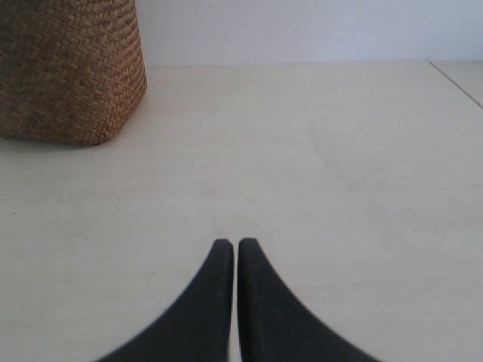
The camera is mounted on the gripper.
**For the basket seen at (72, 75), give the up-or-down offset from the gripper's boresight in the wrist image. Answer in inches.**
Up 0.9 inches

**gripper pushed 9 inches where it points... still short of the basket? (Y/N)**
Y

**What's the lateral misalignment of the basket relative to the jaws, in inches?**
Left 6.9 inches

